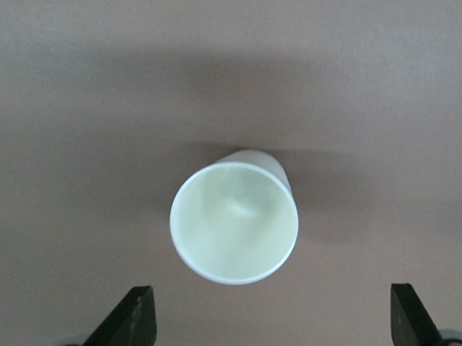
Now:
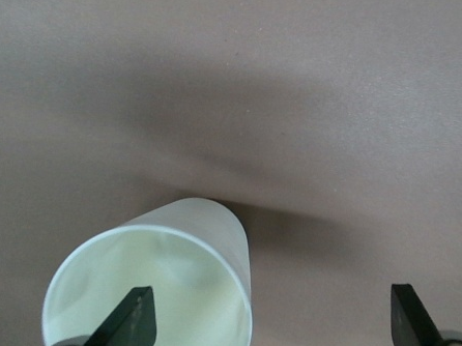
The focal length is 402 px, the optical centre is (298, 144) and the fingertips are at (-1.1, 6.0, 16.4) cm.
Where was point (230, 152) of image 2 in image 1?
[262, 114]
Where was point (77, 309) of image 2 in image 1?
[193, 241]
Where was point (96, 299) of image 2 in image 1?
[199, 234]
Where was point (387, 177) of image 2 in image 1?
[381, 115]
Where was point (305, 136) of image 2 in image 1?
[315, 94]
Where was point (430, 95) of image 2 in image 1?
[403, 48]
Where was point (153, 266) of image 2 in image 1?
[224, 203]
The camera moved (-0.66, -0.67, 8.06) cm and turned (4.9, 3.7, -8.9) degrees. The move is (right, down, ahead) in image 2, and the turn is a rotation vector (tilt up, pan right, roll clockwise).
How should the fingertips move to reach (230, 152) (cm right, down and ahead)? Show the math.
Match in image 1: (262, 114)
Lens distortion: small
With the camera's turn undone = (262, 114) rotated by (-4.9, -3.7, 8.9) degrees = (238, 141)
Parallax in y = 141 - 152 = -11 px
Pixels from centre = 141 - 144 = -3 px
Depth = (focal length * move down - pixels from centre * move ahead) / parallax = (402 * (-0.67) - (-3) * 8.06) / (-11) = (-269.34 - (-24.18)) / (-11) = -245.16 / (-11) = 22.3 cm
Right of the camera = (x - centre x) * depth / focal length = (230 - 298) * 22.3 / 402 = -3.8 cm
Down from the camera = (y - centre y) * depth / focal length = (152 - 144) * 22.3 / 402 = 0.4 cm
From the fingertips = (right, down, depth) - fingertips = (-3.8, 0.4, 22.3) - (-1.1, 6.0, 16.4) = (-2.7, -5.6, 5.9) cm
Between the fingers? no
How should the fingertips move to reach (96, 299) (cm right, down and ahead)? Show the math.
Match in image 1: (199, 234)
Lens distortion: small
With the camera's turn undone = (199, 234) rotated by (-4.9, -3.7, 8.9) degrees = (152, 254)
Parallax in x = 152 - 96 = 56 px
Pixels from centre = 152 - 298 = -146 px
Depth = (focal length * move right - pixels from centre * move ahead) / parallax = (402 * (-0.66) - (-146) * 8.06) / 56 = (-265.32 - (-1176.76)) / 56 = 911.44 / 56 = 16.3 cm
Right of the camera: about -8.3 cm
Down from the camera: about 6.4 cm
From the fingertips = (right, down, depth) - fingertips = (-8.3, 6.4, 16.3) - (-1.1, 6.0, 16.4) = (-7.2, 0.4, -0.1) cm
Between the fingers? no
